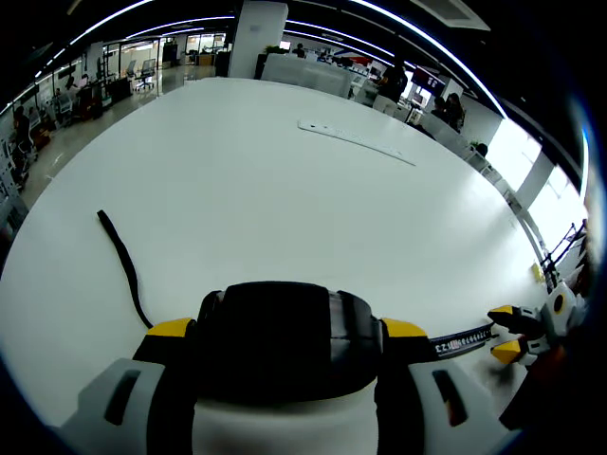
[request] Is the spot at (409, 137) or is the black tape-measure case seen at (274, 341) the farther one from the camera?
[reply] Looks like the spot at (409, 137).
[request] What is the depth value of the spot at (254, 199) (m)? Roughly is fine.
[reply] That's 0.20 m.
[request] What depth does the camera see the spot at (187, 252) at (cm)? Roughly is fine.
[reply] 15 cm, roughly.
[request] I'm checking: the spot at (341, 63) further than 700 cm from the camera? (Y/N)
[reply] N
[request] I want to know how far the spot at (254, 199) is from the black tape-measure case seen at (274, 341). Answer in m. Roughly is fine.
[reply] It's about 0.16 m.
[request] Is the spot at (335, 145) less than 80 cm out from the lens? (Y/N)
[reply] Y
